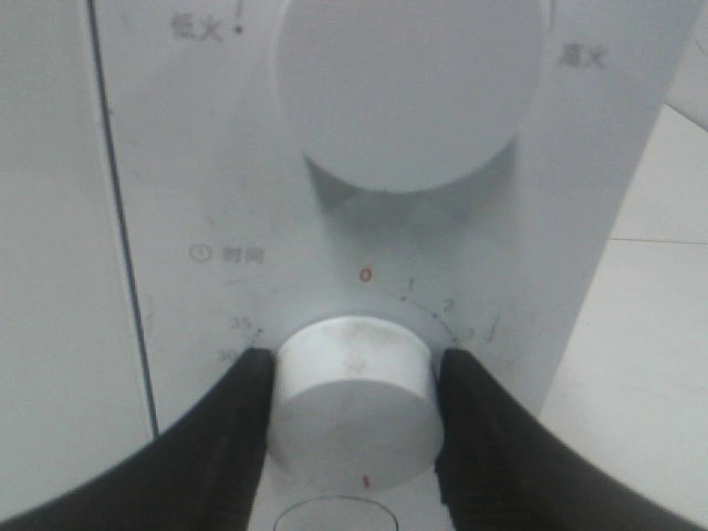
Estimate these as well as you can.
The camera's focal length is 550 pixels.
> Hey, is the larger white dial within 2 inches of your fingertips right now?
No.
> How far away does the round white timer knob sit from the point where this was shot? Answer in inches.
About 4.2 inches.
